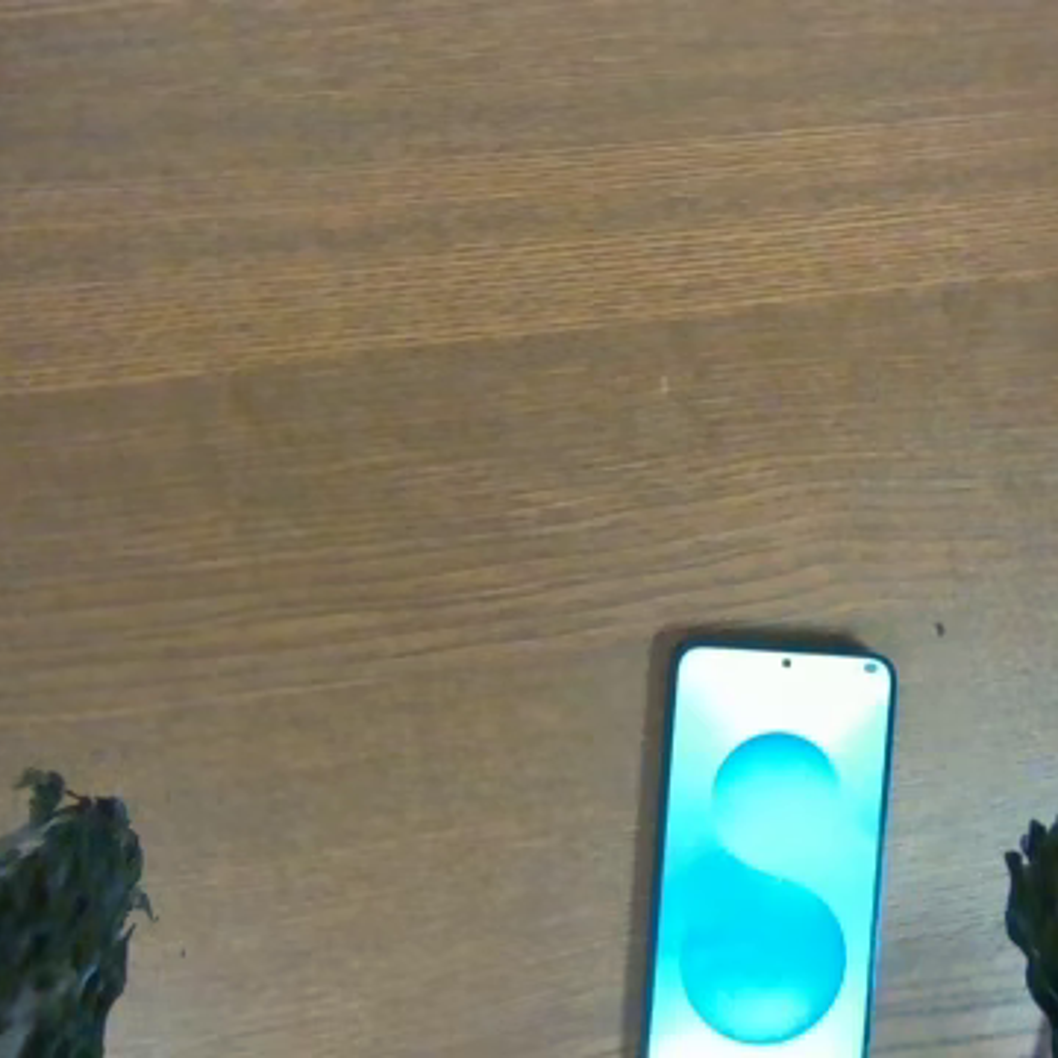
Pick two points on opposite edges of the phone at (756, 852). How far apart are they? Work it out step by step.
True size ≈ 7.5 cm
Edges: (659, 844), (879, 863)
Apparent size = sqrt((879 - 659)^2 + (863 - 844)^2) = 221 px
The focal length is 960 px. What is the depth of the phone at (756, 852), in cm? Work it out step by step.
Depth = focal length * true size / apparent size = 960 * 7.5 / 221 = 32.6 cm
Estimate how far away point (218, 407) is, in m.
0.309
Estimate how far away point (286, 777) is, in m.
0.308
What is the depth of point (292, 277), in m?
0.313
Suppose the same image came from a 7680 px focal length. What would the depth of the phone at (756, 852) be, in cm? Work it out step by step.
Depth = focal length * true size / apparent size = 7680 * 7.5 / 221 = 260.6 cm
